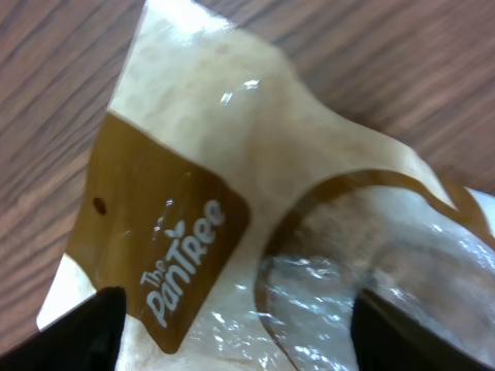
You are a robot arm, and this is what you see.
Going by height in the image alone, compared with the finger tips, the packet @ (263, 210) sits higher.
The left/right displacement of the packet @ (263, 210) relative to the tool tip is 1.1 cm right.
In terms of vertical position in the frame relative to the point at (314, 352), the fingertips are further up.
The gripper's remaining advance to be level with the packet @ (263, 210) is 4.9 cm.
